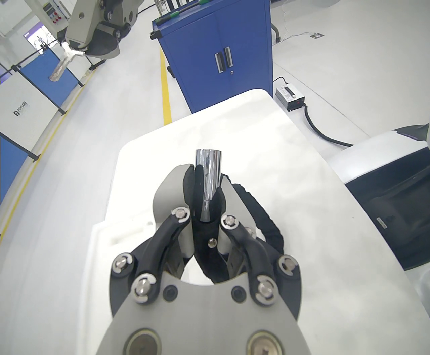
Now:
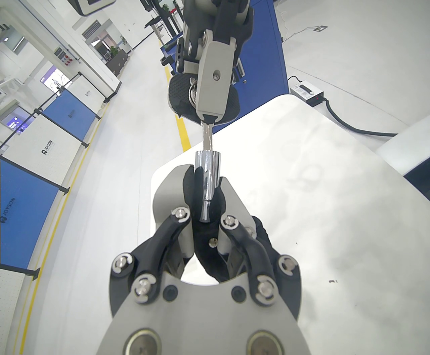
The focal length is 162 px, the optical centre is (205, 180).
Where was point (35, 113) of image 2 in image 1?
[12, 69]
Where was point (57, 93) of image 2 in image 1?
[40, 51]
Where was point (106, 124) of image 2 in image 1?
[88, 92]
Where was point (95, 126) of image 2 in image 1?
[76, 93]
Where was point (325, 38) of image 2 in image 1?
[319, 45]
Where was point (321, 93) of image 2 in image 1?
[303, 98]
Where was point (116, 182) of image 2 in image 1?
[90, 155]
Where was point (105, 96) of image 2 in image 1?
[92, 63]
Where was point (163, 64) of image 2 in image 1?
[151, 37]
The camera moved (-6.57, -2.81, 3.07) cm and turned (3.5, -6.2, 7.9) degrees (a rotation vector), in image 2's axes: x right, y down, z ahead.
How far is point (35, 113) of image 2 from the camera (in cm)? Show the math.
Match in image 1: (12, 69)
Lens distortion: too large to triangulate
Estimated depth ≈ 306.3 cm
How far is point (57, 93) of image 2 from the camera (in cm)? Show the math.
Match in image 1: (40, 51)
Lens distortion: too large to triangulate
Estimated depth ≈ 385.6 cm
